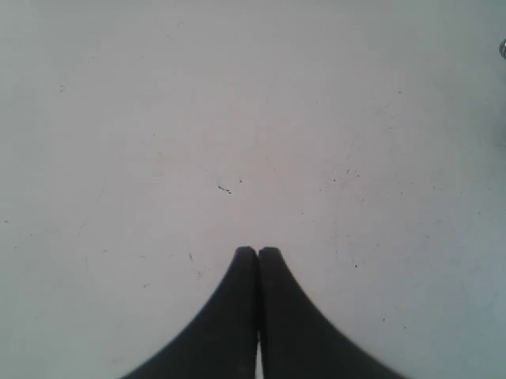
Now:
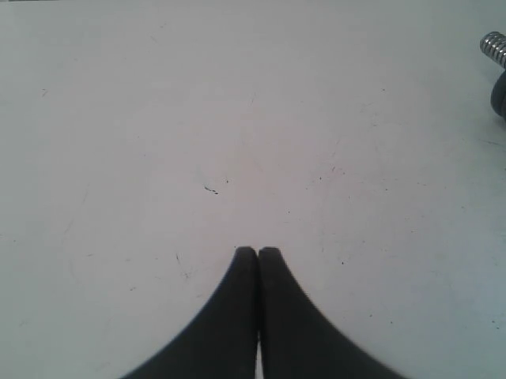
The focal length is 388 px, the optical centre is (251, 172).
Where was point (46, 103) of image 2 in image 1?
[63, 100]
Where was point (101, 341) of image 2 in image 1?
[113, 336]
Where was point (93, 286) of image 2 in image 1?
[106, 282]
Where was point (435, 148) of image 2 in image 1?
[451, 152]
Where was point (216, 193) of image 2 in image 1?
[229, 192]
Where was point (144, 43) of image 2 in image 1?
[160, 42]
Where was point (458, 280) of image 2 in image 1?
[472, 287]
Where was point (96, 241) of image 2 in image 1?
[110, 237]
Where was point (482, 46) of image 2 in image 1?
[502, 50]
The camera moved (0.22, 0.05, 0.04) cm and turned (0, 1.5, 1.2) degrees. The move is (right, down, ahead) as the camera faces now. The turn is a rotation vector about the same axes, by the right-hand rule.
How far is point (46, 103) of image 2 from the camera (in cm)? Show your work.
In image 1: (63, 100)
Lens distortion: small
Without the rotation = (63, 100) rotated by (0, -1.5, -1.2) degrees = (49, 103)
Parallax in x = 49 − 46 = 3 px, too small to triangulate
Depth by eye ≈ 42.6 cm
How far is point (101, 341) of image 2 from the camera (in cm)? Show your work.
In image 1: (113, 336)
Lens distortion: small
Without the rotation = (113, 336) rotated by (0, -1.5, -1.2) degrees = (105, 341)
Parallax in x = 105 − 101 = 4 px, too small to triangulate
Depth by eye ≈ 24.7 cm
